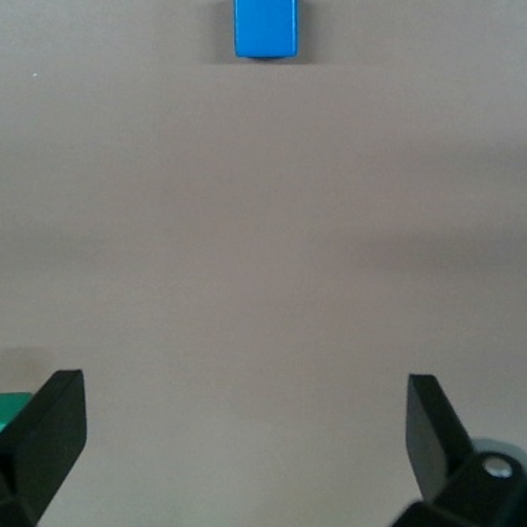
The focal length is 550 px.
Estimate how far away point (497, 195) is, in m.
0.52
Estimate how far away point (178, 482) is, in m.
0.60
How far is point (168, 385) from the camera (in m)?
0.57
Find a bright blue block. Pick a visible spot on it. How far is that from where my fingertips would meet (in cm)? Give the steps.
Where the fingertips would meet: pixel (251, 388), depth ≈ 16.4 cm
Bright blue block: pixel (263, 14), depth ≈ 42.7 cm
Forward = object depth - fingertip depth = 42.7 - 16.4 = 26.3 cm
Right of the fingertips ≈ -0.8 cm
Down from the fingertips ≈ -19.5 cm
Straight-line distance = √(forward² + right² + down²) = √(26.3² + (-0.8)² + (-19.5)²) = 32.8 cm
